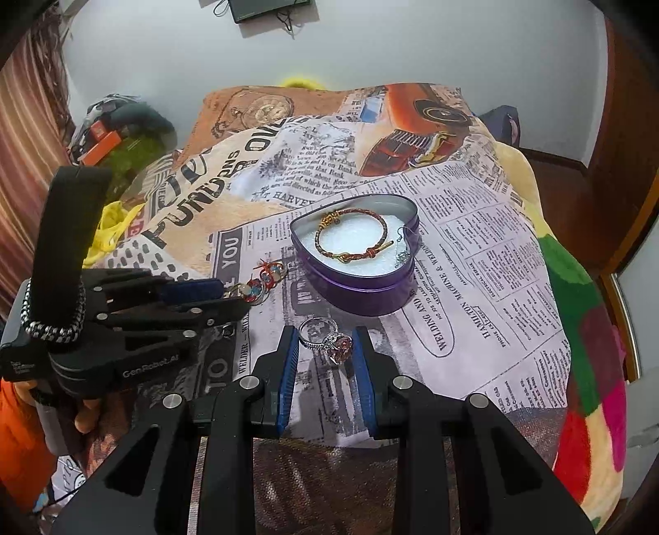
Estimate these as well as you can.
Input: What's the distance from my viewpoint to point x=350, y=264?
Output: 0.170 m
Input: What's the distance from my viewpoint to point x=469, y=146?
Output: 0.302 m
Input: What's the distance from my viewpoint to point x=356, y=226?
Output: 0.201 m
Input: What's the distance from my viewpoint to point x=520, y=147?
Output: 1.163 m
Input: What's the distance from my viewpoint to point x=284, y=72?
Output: 1.053 m
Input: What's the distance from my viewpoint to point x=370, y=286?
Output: 0.146 m
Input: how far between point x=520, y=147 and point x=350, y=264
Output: 1.860 m
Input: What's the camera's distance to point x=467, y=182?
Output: 0.244 m
